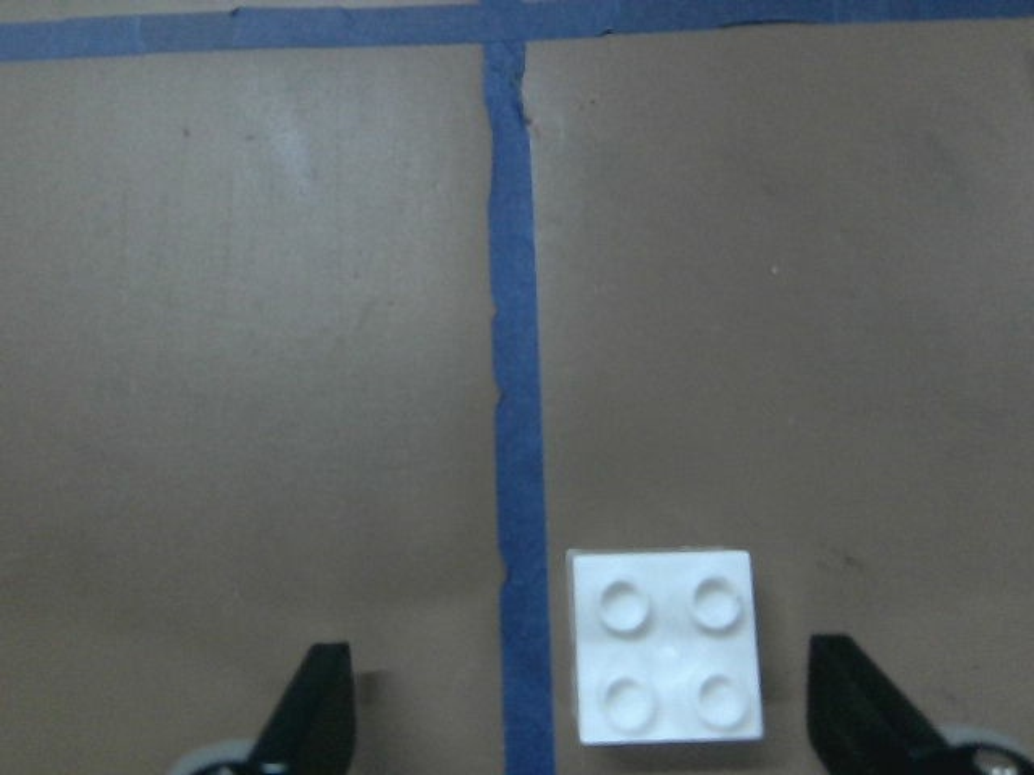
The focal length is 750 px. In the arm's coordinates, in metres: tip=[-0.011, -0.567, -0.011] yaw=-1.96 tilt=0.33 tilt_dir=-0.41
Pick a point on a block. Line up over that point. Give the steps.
Block: at (663, 620)
Spot straight below the gripper: (575, 657)
Gap right in the picture ≈ 0.015 m
Gap up in the picture ≈ 0.009 m
Picture right, in the arm's axes = (cos(yaw), sin(yaw)) = (cos(-1.96), sin(-1.96)) = (-0.379, -0.925)
Picture up, in the arm's axes = (-sin(yaw), cos(yaw)) = (0.925, -0.379)
Move = gap right × picture right + gap up × picture up = 0.015 × (-0.379, -0.925) + 0.009 × (0.925, -0.379) = (0.003, -0.017) m
New position = tip + move = (-0.011, -0.567) + (0.003, -0.017) = (-0.008, -0.584) m
Distance to move = √(0.003² + (-0.017)²) = 0.017 m
Lined up to begin with (within 0.02 m)? 0.017 < 0.02, so yes
